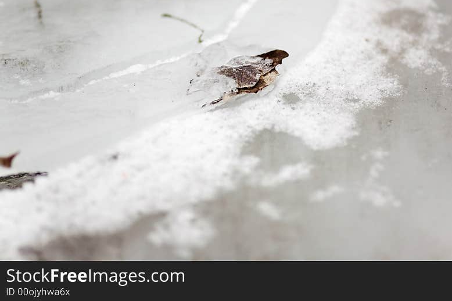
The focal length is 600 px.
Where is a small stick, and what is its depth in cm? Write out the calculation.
Position in the image: (186, 22)
Endpoints: (165, 13), (203, 34)
Size in pixels = √((203 − 165)² + (34 − 13)²) = 43 px
Actual size ≈ 3.5 cm
Depth = focal length × actual size ÷ size in pixels = 600 × 3.5 ÷ 43 = 48.8 cm
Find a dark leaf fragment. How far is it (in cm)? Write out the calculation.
Position in the image: (251, 72)
Endpoints: (211, 102), (289, 54)
Size in pixels = √((289 − 211)² + (102 − 54)²) = 92 px
Actual size ≈ 6.5 cm
Depth = focal length × actual size ÷ size in pixels = 600 × 6.5 ÷ 92 = 42.4 cm
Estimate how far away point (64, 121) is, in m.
0.398
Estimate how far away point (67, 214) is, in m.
0.352
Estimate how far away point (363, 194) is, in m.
0.365
